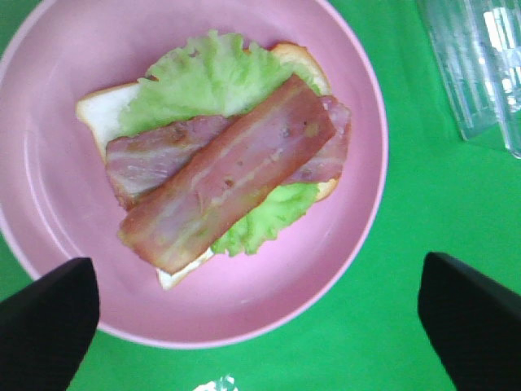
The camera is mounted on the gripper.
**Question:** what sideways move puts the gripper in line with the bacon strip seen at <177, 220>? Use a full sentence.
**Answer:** Taken left-right from the claw, the bacon strip seen at <177, 220> is located 4.0 cm left.

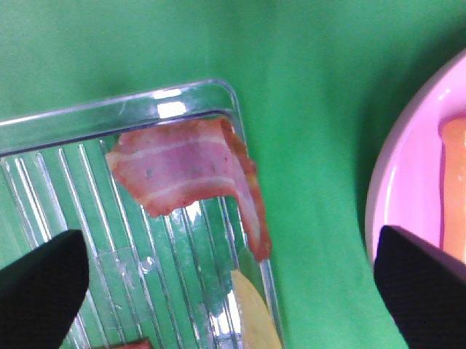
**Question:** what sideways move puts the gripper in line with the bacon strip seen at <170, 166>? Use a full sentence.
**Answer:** Taken left-right from the claw, the bacon strip seen at <170, 166> is located 3.1 cm left.

